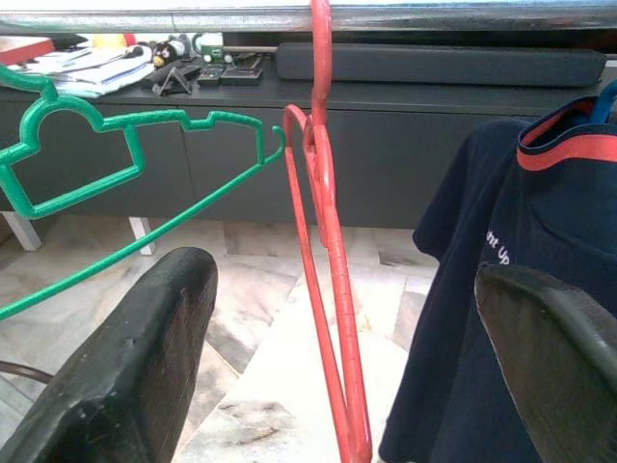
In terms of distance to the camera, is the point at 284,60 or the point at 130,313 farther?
the point at 284,60

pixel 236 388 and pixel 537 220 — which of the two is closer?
pixel 537 220

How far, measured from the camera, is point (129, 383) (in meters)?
0.057

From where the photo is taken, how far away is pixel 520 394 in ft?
0.277

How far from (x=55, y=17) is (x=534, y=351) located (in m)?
0.220

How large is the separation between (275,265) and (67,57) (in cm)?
78.1

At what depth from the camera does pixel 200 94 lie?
90.5 centimetres

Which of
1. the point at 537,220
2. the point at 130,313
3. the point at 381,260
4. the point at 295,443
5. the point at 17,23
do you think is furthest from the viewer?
the point at 381,260

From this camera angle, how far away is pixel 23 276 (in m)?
1.192

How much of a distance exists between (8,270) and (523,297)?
1507mm

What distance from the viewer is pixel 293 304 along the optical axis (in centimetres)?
113.6

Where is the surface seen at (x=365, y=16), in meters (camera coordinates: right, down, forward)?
(0.023, -0.094, 0.173)

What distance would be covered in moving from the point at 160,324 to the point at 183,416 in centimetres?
2.6

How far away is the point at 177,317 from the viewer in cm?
7.2

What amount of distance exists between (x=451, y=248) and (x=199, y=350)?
0.374 meters

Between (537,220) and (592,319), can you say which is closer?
(592,319)

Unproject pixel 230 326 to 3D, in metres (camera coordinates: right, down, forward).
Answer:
(-0.223, 0.262, 1.064)

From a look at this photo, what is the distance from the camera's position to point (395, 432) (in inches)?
21.48

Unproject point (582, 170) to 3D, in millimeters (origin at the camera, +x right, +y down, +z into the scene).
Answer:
(158, -35, 230)

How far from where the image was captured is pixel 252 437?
0.841 m

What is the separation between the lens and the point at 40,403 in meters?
0.055

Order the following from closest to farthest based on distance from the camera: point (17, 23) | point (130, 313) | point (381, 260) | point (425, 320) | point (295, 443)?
point (130, 313) → point (17, 23) → point (425, 320) → point (295, 443) → point (381, 260)

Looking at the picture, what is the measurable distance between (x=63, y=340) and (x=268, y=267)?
23.07 inches
